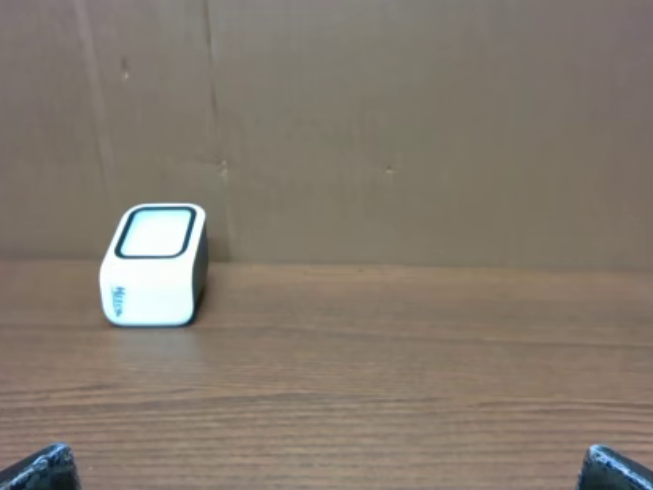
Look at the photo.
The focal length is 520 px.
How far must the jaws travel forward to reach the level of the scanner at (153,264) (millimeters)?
379 millimeters or so.
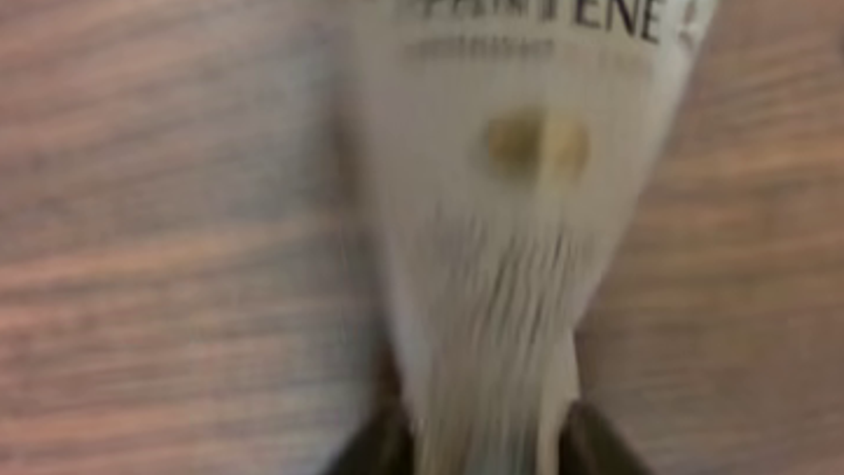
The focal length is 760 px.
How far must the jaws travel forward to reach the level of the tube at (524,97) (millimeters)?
45 millimeters or so.
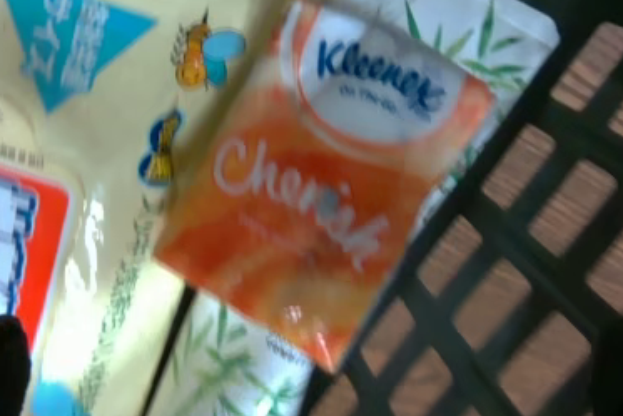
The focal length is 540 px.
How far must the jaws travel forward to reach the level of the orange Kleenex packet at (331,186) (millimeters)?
34 millimeters or so.
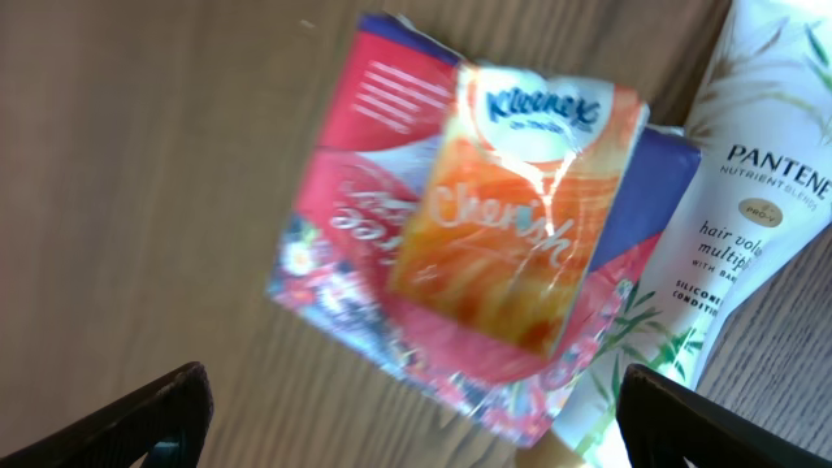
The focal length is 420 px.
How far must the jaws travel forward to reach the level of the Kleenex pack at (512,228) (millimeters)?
45 millimeters or so.
